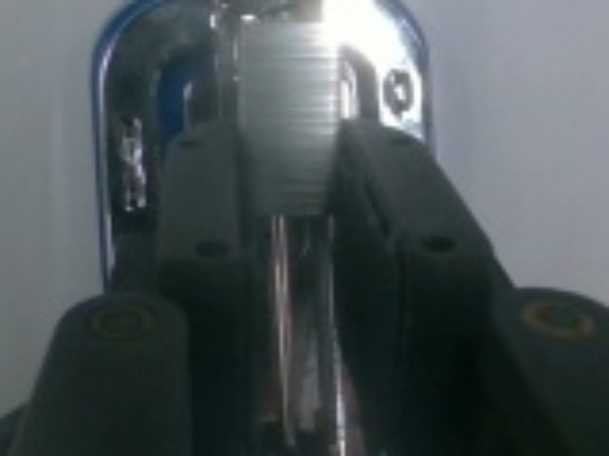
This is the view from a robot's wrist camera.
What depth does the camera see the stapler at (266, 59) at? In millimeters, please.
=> 99 mm.
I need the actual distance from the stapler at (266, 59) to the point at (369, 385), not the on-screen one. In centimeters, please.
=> 3.9 cm.
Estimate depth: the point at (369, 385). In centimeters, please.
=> 8.9 cm.
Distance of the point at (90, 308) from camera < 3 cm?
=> Nope.
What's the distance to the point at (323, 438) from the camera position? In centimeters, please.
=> 10.2 cm.
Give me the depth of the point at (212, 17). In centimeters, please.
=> 12.9 cm.
